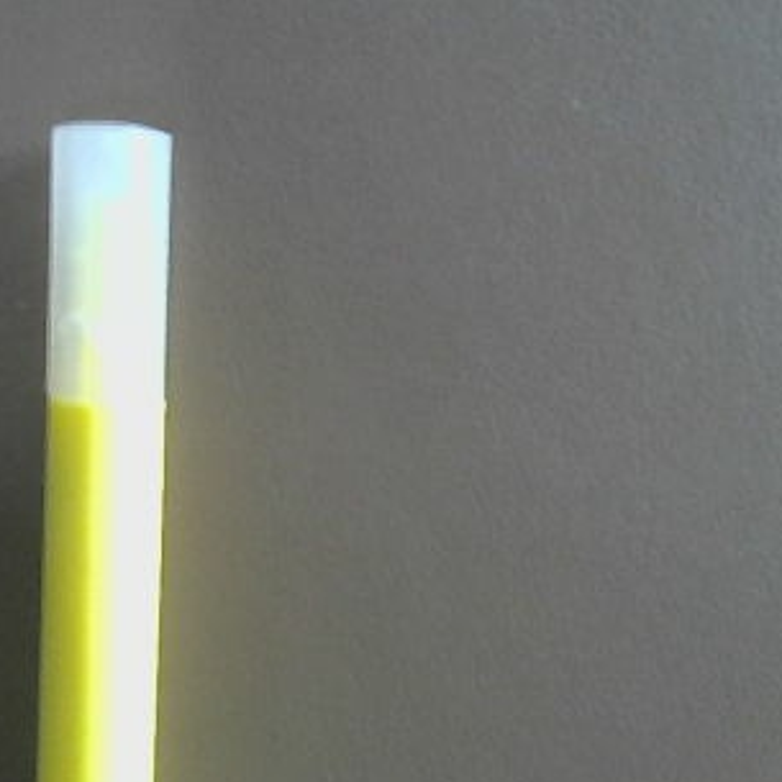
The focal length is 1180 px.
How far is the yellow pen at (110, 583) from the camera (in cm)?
15.8
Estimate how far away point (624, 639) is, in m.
0.17
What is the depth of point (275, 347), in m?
0.17
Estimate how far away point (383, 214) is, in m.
0.17
